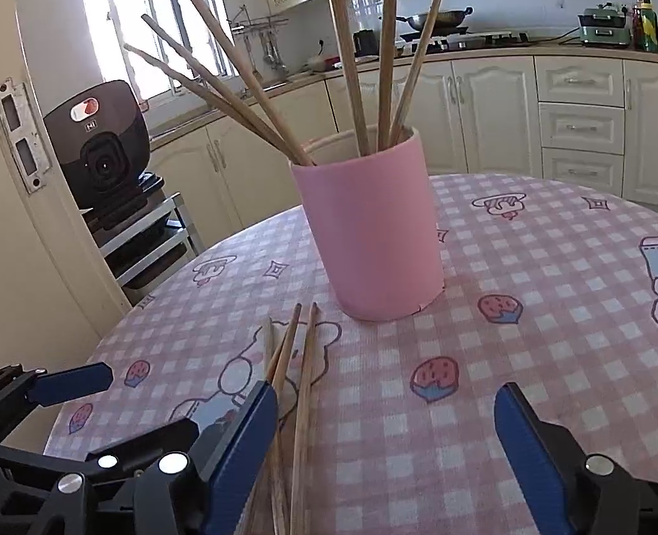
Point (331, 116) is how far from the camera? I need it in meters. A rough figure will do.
It's 2.21 m away.
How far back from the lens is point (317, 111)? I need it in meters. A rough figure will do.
Maybe 2.12 m.
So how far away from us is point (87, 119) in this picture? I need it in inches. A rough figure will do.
That's 28 in.
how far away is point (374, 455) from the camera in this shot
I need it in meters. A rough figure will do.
Its depth is about 0.17 m.
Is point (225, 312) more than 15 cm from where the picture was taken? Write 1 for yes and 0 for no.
1
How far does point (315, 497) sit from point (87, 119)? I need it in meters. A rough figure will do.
Straight line: 0.90 m.
